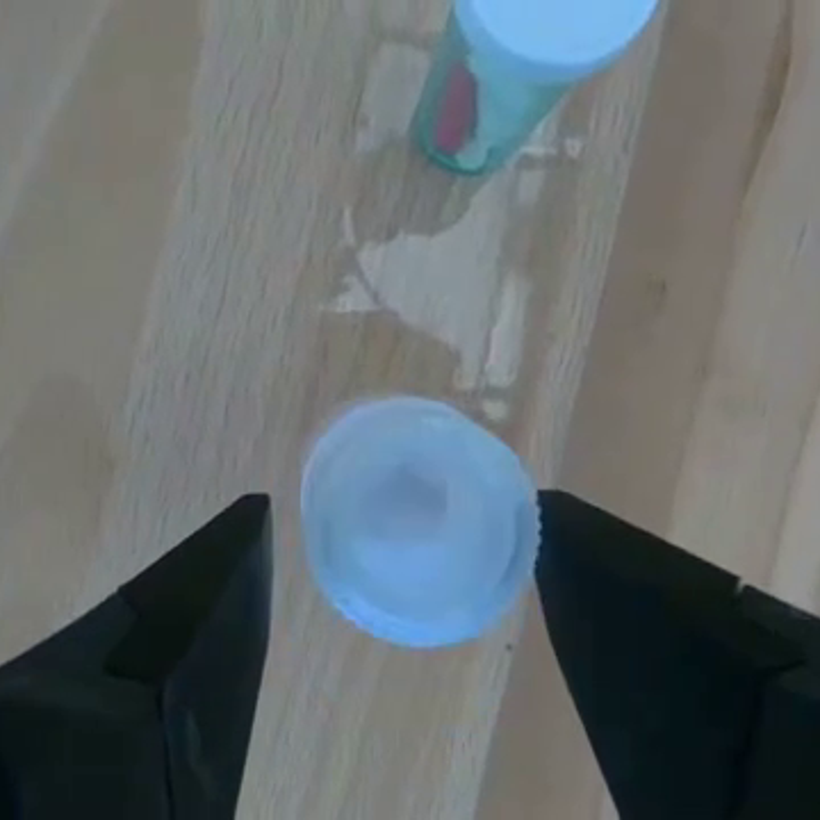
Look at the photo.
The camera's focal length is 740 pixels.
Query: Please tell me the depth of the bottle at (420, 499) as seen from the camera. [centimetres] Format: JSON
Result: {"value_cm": 9.8}
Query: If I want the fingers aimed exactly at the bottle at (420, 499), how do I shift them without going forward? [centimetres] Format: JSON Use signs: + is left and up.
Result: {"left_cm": 0.0, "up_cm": 0.9}
